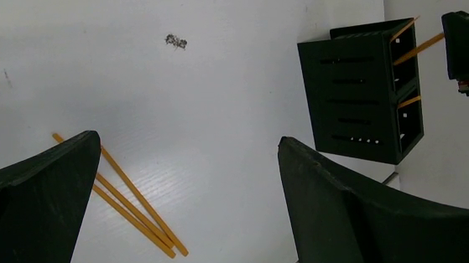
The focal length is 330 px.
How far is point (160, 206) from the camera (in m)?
0.369
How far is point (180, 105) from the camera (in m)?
0.381
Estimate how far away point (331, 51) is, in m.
0.475
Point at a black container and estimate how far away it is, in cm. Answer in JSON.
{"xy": [356, 88], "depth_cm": 46.5}
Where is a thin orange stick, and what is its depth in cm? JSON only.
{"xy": [55, 136], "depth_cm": 29.6}
